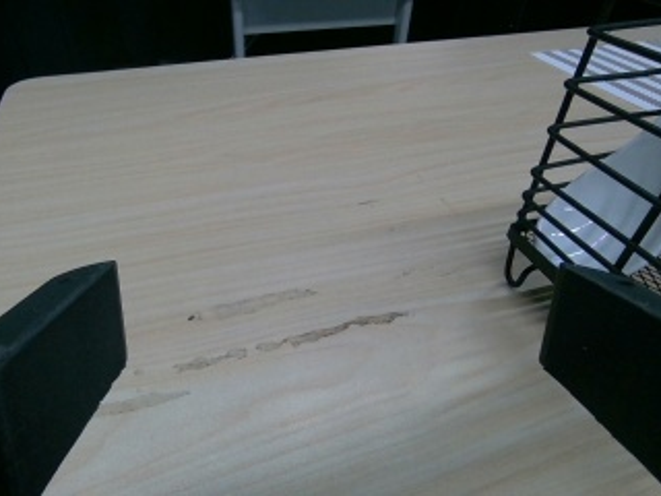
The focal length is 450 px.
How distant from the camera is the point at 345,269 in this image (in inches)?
8.63

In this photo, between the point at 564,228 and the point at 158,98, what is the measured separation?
0.311 metres

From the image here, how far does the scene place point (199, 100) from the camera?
35.6 cm

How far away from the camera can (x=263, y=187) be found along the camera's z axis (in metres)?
0.267

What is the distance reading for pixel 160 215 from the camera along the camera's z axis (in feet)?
0.790

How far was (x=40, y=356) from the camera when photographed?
0.060m

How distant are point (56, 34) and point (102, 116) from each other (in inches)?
47.59

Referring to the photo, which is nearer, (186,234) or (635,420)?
(635,420)

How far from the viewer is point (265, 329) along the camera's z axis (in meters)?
0.189

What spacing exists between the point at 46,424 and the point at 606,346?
89mm

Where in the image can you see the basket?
(579, 79)

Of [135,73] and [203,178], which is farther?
[135,73]

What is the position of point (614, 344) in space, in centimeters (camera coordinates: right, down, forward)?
(4.6, 1.6, 7.7)

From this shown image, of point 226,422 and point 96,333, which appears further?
point 226,422

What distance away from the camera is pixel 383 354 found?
0.603 feet

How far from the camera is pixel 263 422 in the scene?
0.158 m

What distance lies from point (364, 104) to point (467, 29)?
1.538m

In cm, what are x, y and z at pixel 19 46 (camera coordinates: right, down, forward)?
(-86.7, -56.3, 116.5)
